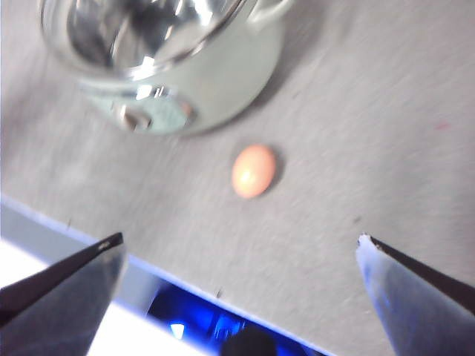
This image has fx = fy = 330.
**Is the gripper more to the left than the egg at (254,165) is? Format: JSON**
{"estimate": true}

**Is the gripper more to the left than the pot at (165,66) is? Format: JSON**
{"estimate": false}

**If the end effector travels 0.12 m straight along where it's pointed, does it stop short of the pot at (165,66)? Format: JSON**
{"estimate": true}

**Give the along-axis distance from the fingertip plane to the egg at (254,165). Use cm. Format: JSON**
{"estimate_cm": 21.5}

